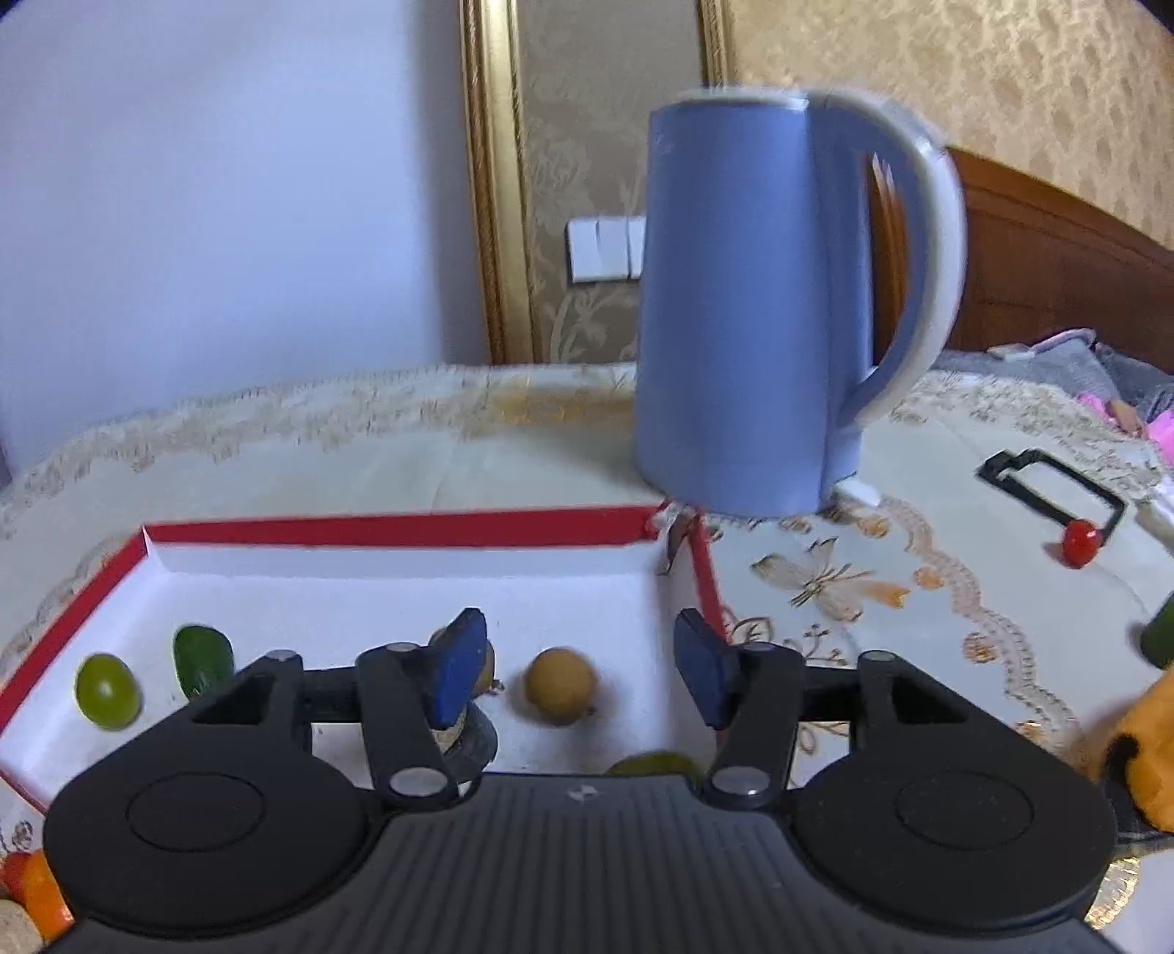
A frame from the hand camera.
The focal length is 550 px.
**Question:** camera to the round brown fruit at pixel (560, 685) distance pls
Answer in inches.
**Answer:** 7.0

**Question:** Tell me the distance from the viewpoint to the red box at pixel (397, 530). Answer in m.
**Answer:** 0.252

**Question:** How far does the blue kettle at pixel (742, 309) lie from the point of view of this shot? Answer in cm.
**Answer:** 25.1

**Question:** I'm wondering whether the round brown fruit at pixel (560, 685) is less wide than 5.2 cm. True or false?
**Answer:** True.

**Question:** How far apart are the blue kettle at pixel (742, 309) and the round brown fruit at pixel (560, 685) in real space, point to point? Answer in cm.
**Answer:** 19.2

